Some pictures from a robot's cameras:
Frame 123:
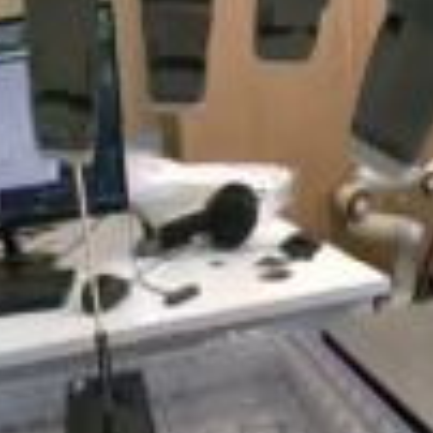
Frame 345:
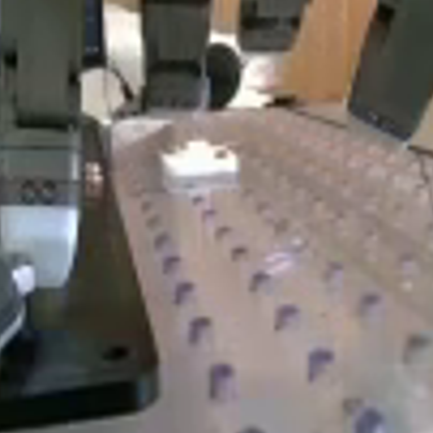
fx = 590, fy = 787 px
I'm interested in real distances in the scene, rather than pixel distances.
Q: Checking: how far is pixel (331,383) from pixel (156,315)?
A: 0.06 metres
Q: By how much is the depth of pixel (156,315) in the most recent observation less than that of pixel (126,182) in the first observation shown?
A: 1.02 metres
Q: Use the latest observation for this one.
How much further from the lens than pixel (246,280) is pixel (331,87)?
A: 2.72 metres
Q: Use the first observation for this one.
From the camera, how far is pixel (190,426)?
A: 0.45 metres
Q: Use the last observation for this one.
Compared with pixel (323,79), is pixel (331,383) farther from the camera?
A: no
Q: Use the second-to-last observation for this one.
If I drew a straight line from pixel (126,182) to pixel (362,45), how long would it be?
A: 2.06 metres
